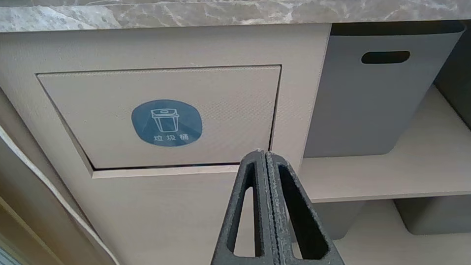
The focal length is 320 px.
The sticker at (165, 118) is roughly 99mm across.
